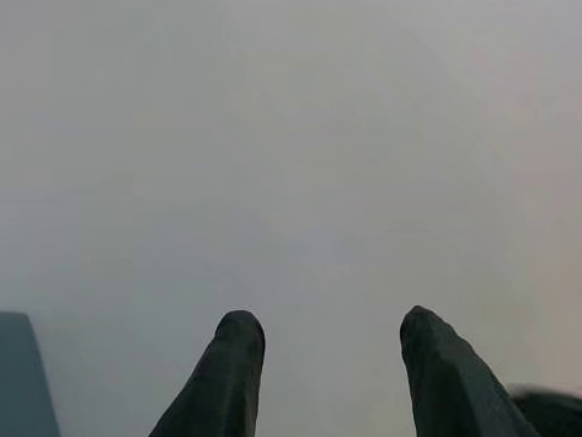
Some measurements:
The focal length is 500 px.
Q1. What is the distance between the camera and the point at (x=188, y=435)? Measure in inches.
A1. 2.6 inches

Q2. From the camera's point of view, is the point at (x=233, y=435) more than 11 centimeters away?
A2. no

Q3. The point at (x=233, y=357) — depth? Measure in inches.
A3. 3.2 inches

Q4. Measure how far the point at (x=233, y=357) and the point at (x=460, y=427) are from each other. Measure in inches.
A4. 1.4 inches

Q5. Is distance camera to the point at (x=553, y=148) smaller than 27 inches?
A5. no

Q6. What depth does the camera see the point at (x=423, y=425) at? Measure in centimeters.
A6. 8.4 centimeters

